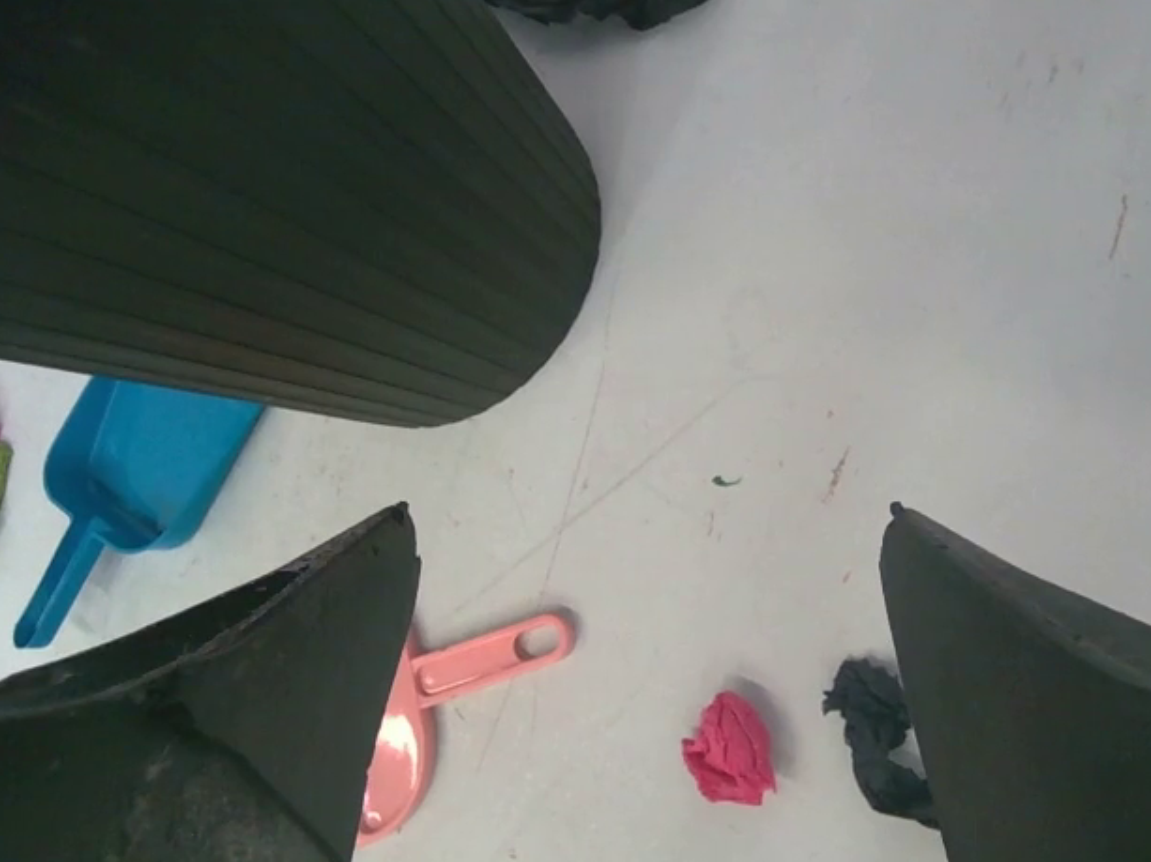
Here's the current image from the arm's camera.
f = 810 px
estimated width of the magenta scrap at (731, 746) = 4 cm
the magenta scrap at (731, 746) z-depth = 30 cm
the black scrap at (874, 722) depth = 30 cm
